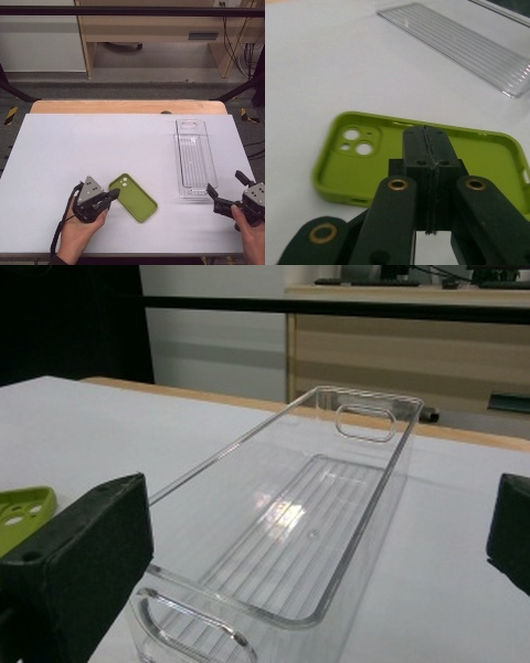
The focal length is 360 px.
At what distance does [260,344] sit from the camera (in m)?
1.577

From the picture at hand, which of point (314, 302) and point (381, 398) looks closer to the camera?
point (381, 398)

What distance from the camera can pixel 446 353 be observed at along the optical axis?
1275 millimetres

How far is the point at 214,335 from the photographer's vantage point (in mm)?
1667

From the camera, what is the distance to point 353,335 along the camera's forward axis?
140.7 centimetres

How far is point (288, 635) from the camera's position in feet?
0.367

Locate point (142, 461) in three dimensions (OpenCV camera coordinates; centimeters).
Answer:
(-12.2, -0.3, 37.1)

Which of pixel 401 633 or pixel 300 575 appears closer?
pixel 401 633

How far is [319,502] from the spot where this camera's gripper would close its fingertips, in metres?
0.187

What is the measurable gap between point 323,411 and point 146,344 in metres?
1.486

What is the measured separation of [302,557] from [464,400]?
1336mm

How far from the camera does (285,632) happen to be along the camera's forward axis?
0.111m

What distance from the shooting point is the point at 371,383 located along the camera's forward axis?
4.780 feet

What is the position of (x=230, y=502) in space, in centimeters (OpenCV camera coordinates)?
(-2.2, 2.6, 24.1)

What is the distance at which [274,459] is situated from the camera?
28.8cm

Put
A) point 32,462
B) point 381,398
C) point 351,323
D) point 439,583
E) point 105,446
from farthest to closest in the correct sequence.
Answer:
point 351,323 → point 105,446 → point 32,462 → point 381,398 → point 439,583

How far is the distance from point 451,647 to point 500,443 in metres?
0.350

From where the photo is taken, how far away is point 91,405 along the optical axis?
0.538 metres

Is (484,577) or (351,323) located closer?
(484,577)

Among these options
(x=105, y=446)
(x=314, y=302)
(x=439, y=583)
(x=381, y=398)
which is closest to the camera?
(x=439, y=583)

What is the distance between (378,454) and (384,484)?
0.166 meters

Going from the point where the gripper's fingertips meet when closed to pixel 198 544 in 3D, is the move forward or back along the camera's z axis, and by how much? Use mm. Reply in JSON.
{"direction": "forward", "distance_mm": 105}

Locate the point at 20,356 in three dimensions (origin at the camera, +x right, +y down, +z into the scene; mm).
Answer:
(-824, -362, 1262)

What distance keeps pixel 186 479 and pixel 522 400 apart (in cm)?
142.6

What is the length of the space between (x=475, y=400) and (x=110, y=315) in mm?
1491

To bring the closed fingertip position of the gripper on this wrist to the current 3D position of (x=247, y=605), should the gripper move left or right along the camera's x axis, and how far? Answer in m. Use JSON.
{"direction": "left", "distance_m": 0.021}

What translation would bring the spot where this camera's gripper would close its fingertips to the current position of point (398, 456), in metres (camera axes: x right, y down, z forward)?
(0.063, -0.011, 0.097)
